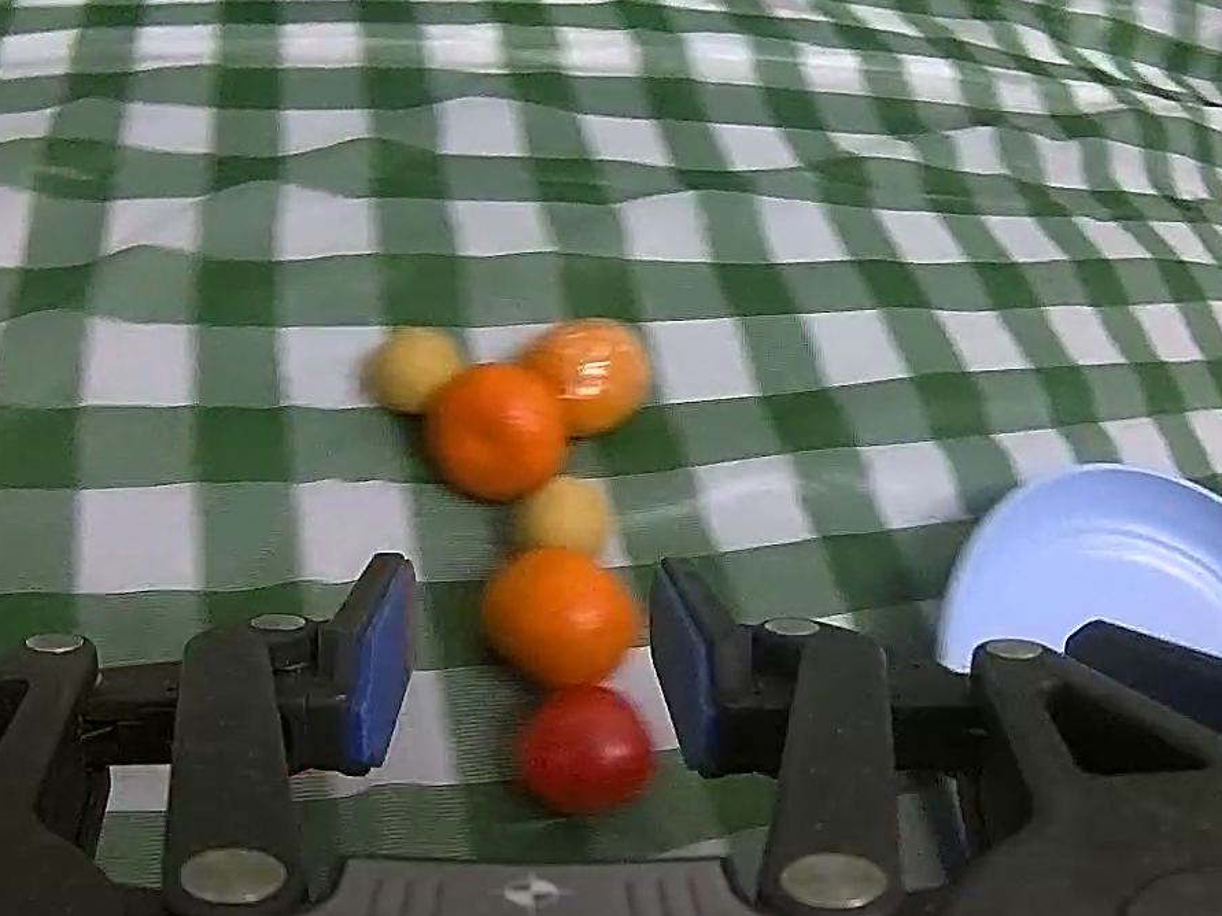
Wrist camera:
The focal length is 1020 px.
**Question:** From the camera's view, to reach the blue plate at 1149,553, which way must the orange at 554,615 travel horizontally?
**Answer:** Right.

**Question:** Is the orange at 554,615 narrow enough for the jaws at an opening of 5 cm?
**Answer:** Yep.

